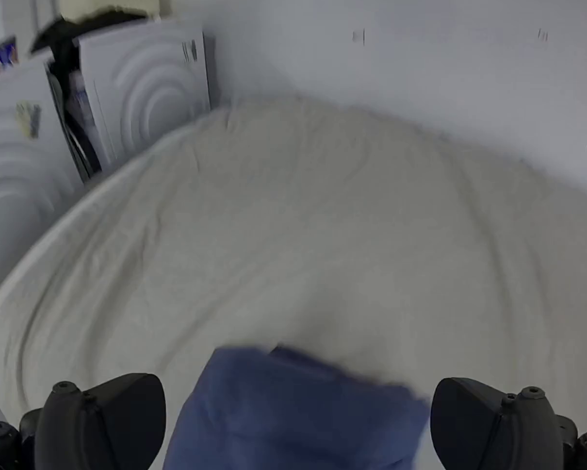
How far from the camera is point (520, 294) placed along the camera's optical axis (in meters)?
0.335

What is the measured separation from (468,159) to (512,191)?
6.80 inches

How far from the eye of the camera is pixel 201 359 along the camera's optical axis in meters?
0.274

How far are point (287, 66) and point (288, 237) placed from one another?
90.4 cm

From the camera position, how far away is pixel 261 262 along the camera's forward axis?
14.98 inches

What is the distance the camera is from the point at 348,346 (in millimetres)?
296

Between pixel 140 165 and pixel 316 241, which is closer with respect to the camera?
pixel 316 241

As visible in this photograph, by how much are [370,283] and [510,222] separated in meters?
0.390

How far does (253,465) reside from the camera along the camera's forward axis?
0.547 ft

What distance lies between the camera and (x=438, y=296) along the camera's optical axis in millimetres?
343

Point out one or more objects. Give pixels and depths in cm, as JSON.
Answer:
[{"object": "shirt", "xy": [290, 451], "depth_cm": 17.8}]

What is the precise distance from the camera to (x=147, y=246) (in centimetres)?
39.3

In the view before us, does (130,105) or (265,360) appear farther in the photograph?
(130,105)

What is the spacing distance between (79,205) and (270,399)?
1.753ft

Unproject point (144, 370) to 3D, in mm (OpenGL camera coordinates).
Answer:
(-166, -148, -253)

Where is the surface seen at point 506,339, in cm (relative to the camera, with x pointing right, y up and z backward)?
(29.1, -14.0, -28.6)

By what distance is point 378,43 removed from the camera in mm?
809

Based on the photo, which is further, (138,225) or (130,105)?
(130,105)
